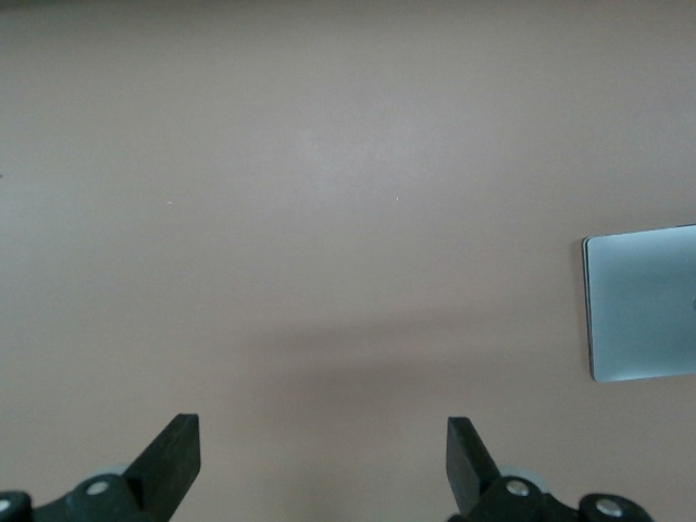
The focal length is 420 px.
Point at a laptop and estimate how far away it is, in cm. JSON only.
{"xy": [638, 272], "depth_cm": 58.2}
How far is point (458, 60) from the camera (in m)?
0.57
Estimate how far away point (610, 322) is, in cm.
59.0
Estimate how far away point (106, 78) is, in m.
0.60
